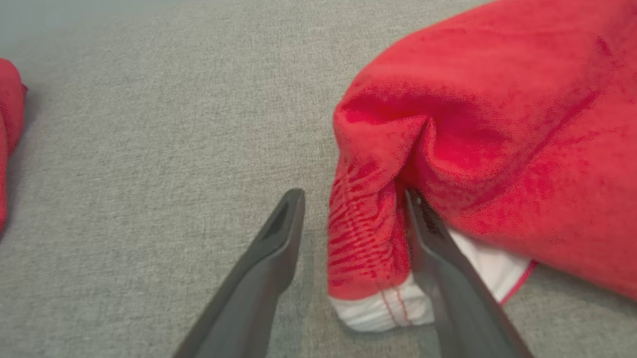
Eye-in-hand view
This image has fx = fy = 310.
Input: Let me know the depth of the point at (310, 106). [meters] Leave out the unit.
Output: 0.161
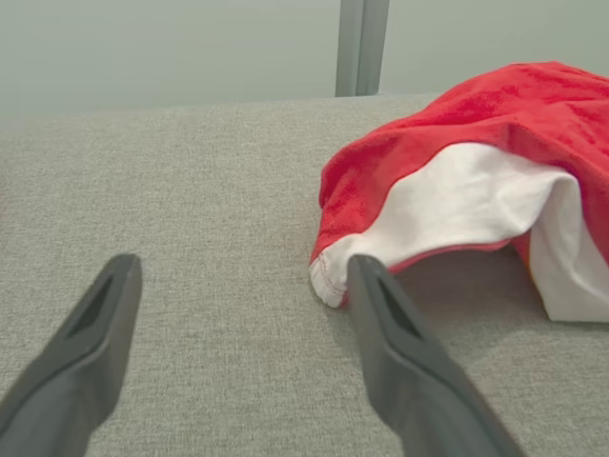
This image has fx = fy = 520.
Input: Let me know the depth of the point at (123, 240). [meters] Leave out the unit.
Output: 0.273
